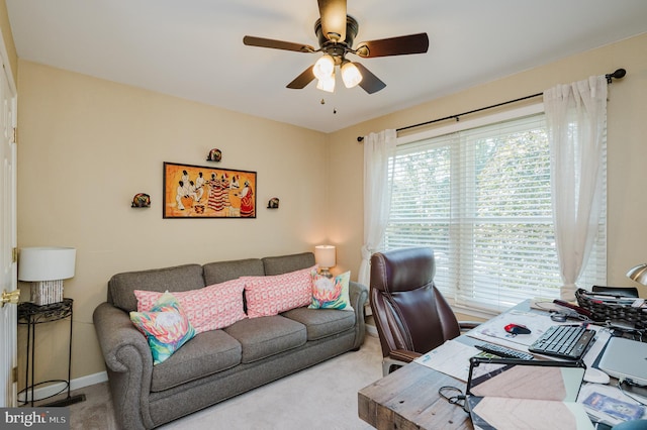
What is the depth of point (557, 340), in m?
1.26
